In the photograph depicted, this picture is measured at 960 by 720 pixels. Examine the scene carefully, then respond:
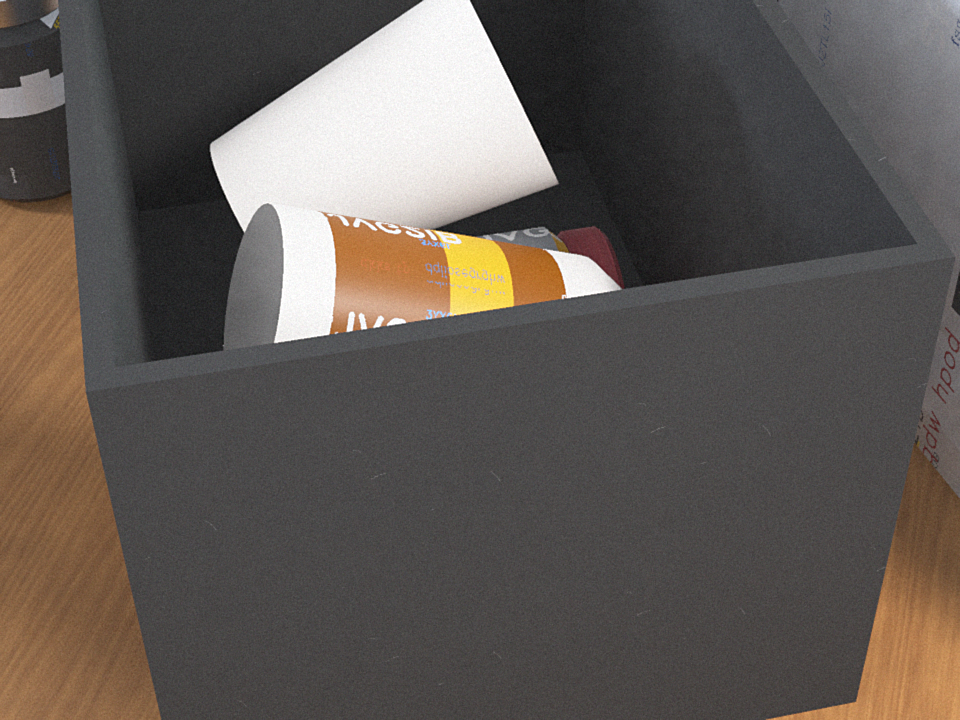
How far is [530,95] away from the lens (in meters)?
0.693

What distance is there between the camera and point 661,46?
57.6 centimetres

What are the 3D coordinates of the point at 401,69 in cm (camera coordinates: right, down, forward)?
(-2.4, -8.9, 51.7)

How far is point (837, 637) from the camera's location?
1.581 feet

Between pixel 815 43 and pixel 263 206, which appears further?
pixel 815 43

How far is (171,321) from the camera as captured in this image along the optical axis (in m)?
0.636

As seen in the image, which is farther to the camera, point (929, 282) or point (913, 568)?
point (913, 568)

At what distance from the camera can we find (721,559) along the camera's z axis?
447 mm

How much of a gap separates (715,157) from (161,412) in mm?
233

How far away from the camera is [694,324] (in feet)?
1.273

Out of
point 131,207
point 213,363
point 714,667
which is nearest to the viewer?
point 213,363

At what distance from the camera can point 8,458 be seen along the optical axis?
58.7cm

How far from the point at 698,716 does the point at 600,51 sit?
27.9 centimetres

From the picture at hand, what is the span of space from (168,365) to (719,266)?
23.6cm

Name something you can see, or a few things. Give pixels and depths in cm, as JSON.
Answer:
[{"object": "cup", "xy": [392, 131], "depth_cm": 51.6}]

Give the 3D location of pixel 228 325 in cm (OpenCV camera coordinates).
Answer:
(-7.7, -1.1, 51.6)

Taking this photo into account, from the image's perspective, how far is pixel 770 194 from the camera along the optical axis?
0.491 m

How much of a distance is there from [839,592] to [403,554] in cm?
13.0
